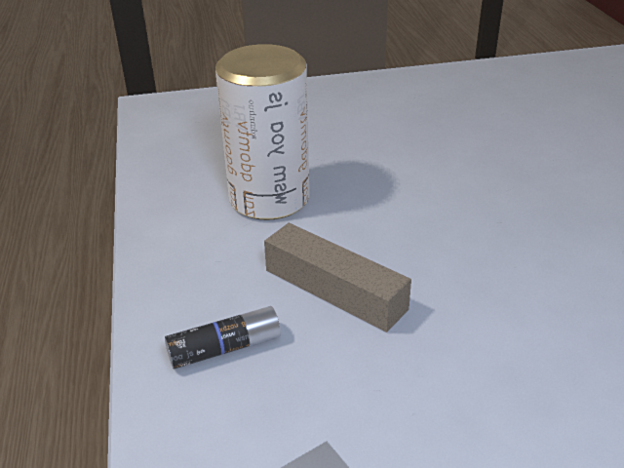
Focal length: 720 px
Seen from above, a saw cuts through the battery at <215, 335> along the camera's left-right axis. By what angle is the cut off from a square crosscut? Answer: 68°.
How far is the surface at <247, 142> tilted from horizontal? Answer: 90°.
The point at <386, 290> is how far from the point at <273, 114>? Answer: 15 centimetres.
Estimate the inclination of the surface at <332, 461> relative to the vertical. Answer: 90°.
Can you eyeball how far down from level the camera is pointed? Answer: 37°.
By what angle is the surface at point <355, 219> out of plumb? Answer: 90°.
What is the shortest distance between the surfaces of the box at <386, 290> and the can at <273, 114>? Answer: 4 centimetres.
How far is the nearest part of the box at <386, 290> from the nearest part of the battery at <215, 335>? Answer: 4 centimetres.
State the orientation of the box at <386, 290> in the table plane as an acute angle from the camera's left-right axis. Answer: 38°.
